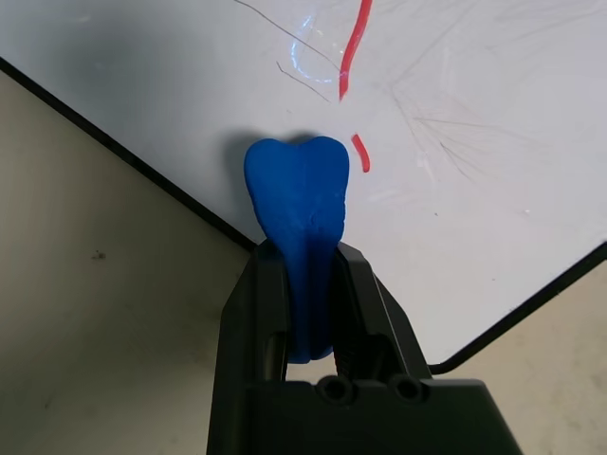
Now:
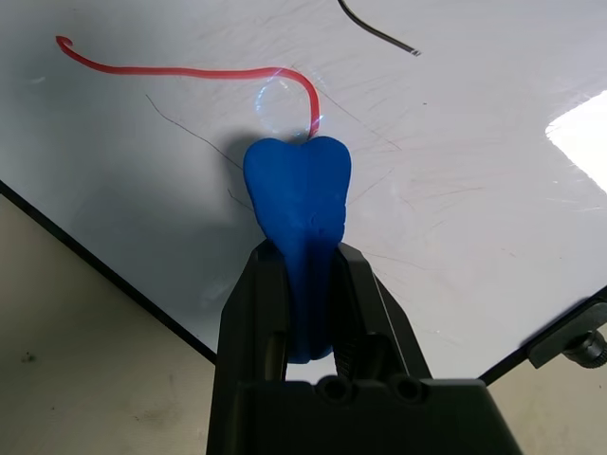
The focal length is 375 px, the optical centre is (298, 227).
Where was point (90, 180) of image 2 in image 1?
[120, 67]
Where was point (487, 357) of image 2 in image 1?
[587, 241]
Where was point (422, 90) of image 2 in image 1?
out of view
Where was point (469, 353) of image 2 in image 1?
[566, 237]
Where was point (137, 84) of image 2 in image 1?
out of view
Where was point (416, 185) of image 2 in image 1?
[499, 26]
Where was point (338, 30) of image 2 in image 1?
out of view
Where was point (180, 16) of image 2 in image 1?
out of view
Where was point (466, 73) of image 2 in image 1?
out of view
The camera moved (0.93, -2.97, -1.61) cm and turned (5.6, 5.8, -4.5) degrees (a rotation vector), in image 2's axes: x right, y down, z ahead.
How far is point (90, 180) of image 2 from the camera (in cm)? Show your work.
Match in image 1: (120, 67)
Lens distortion: small
Corrected for the turn = (120, 67) rotated by (-5.6, -5.8, 4.5) degrees = (91, 87)
Parallax in y = 87 − 180 = -93 px
Pixels from centre = 87 − 227 = -140 px
Depth = (focal length × move down − pixels from centre × move ahead) / parallax = (375 × (-2.97) − (-140) × (-1.61)) / (-93) = (-1113.75 − 225.4) / (-93) = -1339.15 / (-93) = 14.4 cm
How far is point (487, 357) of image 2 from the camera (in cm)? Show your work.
Match in image 1: (587, 241)
Lens distortion: small
Corrected for the turn = (587, 241) rotated by (-5.6, -5.8, 4.5) degrees = (530, 296)
Parallax in y = 296 − 357 = -61 px
Pixels from centre = 296 − 227 = 69 px
Depth = (focal length × move down − pixels from centre × move ahead) / parallax = (375 × (-2.97) − 69 × (-1.61)) / (-61) = (-1113.75 − (-111.09)) / (-61) = -1002.66 / (-61) = 16.4 cm
